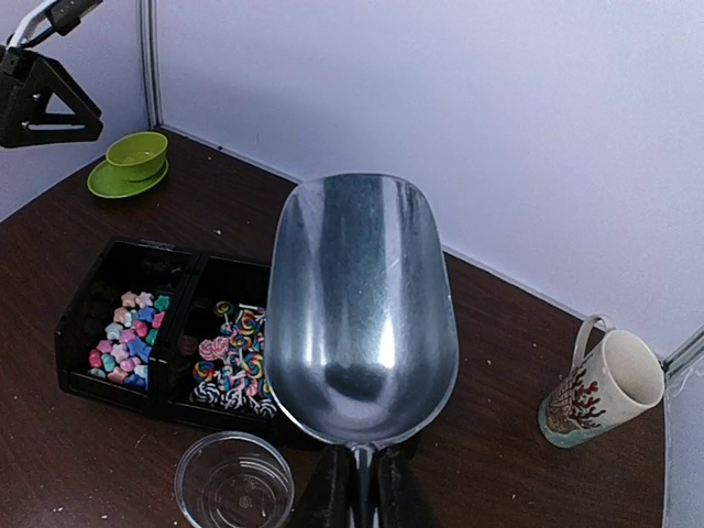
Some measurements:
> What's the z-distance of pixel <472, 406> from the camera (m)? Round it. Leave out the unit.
0.39
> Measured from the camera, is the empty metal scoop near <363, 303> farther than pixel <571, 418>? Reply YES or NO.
NO
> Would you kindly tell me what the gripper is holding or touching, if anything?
A metal scoop
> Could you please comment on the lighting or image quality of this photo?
The image is somewhat grainy, with a cool purplish tint on the walls and bright reflections on the metal.
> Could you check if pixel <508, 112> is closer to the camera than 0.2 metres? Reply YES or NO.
NO
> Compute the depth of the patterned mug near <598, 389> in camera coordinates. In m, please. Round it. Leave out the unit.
0.29
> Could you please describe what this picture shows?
A shiny metal scoop is held over a dark wood-look table with a black compartmented bin of colorful star-shaped and lollipop-like pieces, a clear bowl, a green bowl on a green plate, and a patterned mug, all in front of pale walls.
